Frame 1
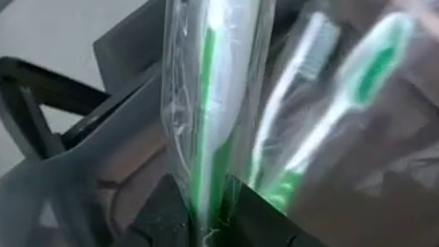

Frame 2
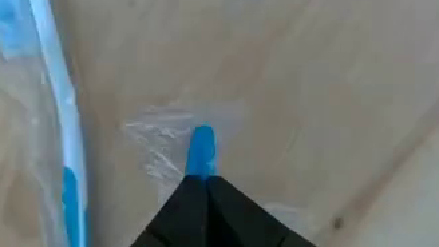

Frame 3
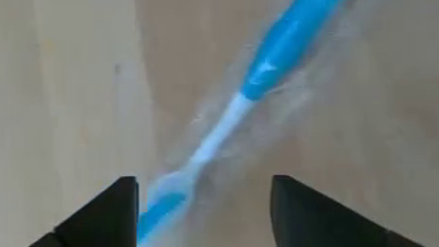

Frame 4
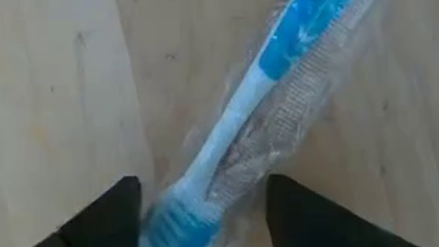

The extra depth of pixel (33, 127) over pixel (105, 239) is 4 centimetres.
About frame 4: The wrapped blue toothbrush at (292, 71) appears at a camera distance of 10 centimetres.
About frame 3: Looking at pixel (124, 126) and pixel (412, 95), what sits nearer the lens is pixel (412, 95).
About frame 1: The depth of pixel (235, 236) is 8 centimetres.
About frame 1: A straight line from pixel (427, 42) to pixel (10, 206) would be 21 centimetres long.
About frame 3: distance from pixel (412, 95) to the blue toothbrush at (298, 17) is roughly 4 centimetres
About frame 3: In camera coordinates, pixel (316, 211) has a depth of 9 centimetres.
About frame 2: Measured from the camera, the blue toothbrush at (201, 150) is 13 centimetres away.
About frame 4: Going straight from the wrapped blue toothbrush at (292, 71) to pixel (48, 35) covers 6 centimetres.
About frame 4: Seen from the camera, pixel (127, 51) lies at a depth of 11 centimetres.
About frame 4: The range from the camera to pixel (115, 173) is 11 centimetres.
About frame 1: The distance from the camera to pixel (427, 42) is 21 centimetres.
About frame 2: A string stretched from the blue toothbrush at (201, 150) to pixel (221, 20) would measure 4 centimetres.
